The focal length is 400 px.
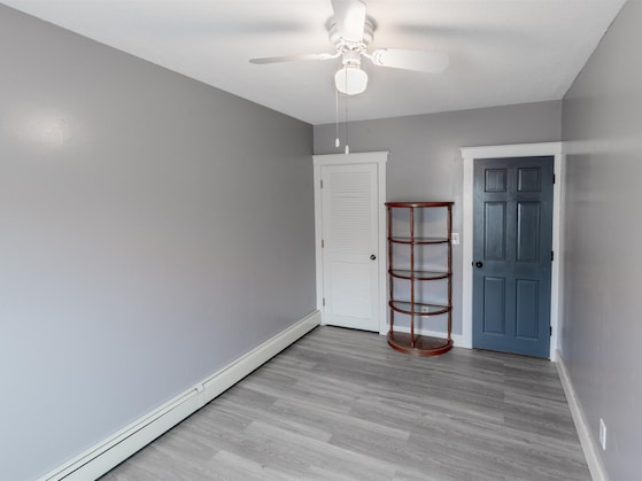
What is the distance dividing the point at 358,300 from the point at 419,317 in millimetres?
718

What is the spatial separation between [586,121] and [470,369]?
7.41ft

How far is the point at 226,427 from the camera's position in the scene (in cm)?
282

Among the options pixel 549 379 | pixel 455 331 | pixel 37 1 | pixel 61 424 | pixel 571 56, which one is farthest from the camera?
pixel 455 331

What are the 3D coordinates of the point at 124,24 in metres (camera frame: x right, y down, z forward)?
(-1.02, -1.12, 2.04)

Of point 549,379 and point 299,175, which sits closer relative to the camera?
point 549,379

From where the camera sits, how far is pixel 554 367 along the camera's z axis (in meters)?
3.80

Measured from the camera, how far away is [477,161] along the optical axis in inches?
160

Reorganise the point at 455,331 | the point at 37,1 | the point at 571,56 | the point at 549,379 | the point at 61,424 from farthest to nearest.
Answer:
the point at 455,331 > the point at 549,379 > the point at 571,56 > the point at 61,424 > the point at 37,1

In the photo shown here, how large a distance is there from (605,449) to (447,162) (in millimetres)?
2814

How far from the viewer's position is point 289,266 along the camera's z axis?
4.38m

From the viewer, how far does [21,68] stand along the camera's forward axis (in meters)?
1.89

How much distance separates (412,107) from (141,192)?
105 inches

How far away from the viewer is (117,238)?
2417 mm

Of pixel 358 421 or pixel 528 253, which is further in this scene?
pixel 528 253

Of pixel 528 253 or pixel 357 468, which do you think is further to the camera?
pixel 528 253

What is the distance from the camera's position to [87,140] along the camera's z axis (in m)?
2.21

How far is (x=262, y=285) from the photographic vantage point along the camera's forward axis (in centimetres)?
388

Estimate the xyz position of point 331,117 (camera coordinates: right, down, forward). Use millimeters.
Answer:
(108, -1332, 4392)

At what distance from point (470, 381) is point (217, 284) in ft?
7.57

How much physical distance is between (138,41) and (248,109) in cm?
139

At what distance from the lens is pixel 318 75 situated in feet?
9.43

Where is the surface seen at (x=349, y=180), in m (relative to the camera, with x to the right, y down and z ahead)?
(0.33, -0.69, 4.70)
